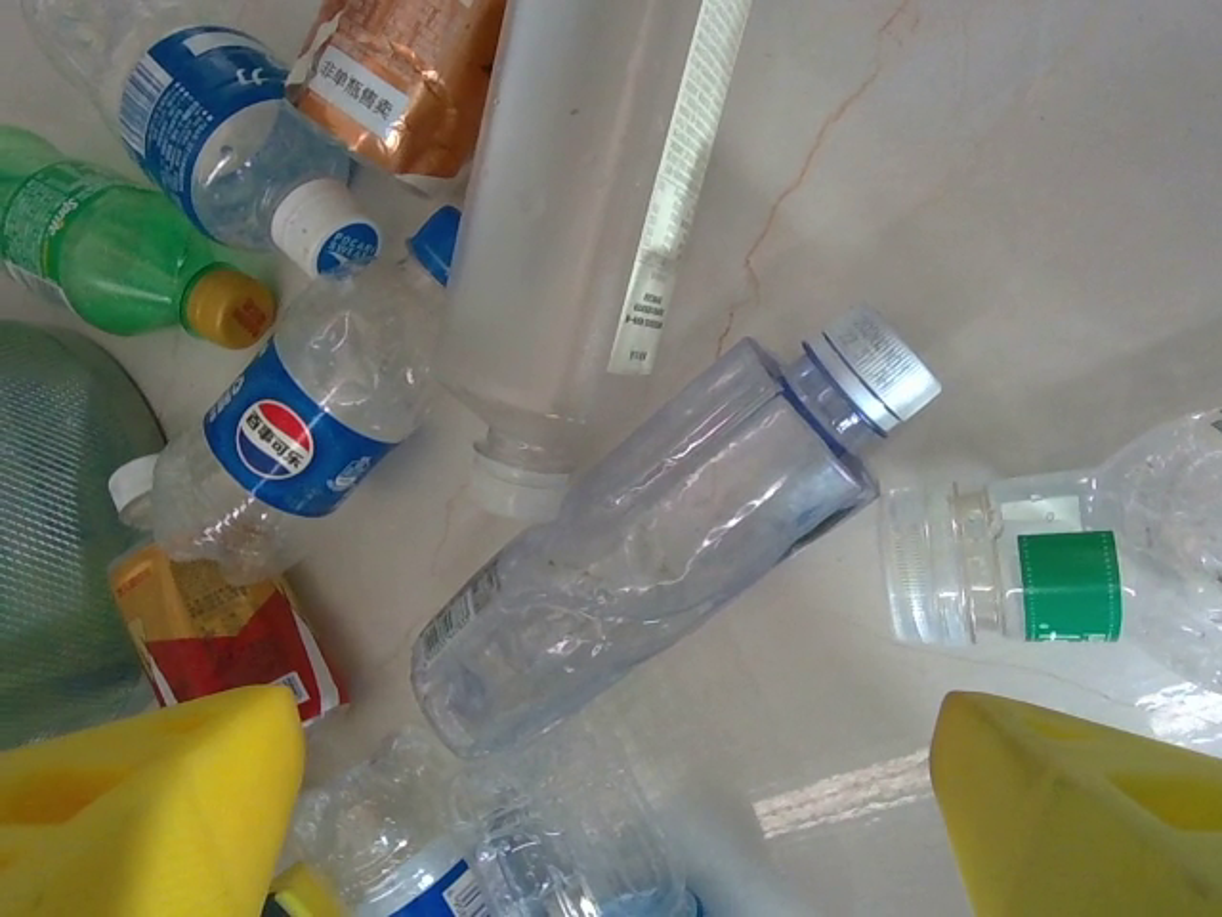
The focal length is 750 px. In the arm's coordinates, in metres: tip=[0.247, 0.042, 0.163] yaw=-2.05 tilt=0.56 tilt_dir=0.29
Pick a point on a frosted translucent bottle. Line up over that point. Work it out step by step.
Frosted translucent bottle: pixel (745, 469)
Where the gripper would land: (783, 560)
Error right in the picture ≈ -0.008 m
Error up in the picture ≈ 0.024 m
Picture right, in the arm's axes = (cos(yaw), sin(yaw)) = (cos(-2.05), sin(-2.05)) = (-0.461, -0.887)
Picture up, in the arm's axes = (-sin(yaw), cos(yaw)) = (0.887, -0.461)
Move = error right × picture right + error up × picture up = -0.008 × (-0.461, -0.887) + 0.024 × (0.887, -0.461) = (0.025, -0.004) m
Goal = tip + move = (0.247, 0.042) + (0.025, -0.004) = (0.272, 0.038) m
Distance to move = √(0.025² + (-0.004)²) = 0.025 m
Lined up already (within 0.02 m)? 0.025 ≥ 0.02, so no
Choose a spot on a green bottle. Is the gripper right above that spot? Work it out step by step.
Green bottle: pixel (100, 243)
Where the gripper would land: (783, 560)
Error right in the picture ≈ -0.259 m
Error up in the picture ≈ 0.100 m
Picture right, in the arm's axes = (cos(yaw), sin(yaw)) = (cos(-2.05), sin(-2.05)) = (-0.461, -0.887)
Picture up, in the arm's axes = (-sin(yaw), cos(yaw)) = (0.887, -0.461)
Move = error right × picture right + error up × picture up = -0.259 × (-0.461, -0.887) + 0.100 × (0.887, -0.461) = (0.208, 0.184) m
Goal = tip + move = (0.247, 0.042) + (0.208, 0.184) = (0.455, 0.226) m
Distance to move = √(0.208² + 0.184²) = 0.278 m
Lined up (within 0.02 m)? 0.278 ≥ 0.02, so no
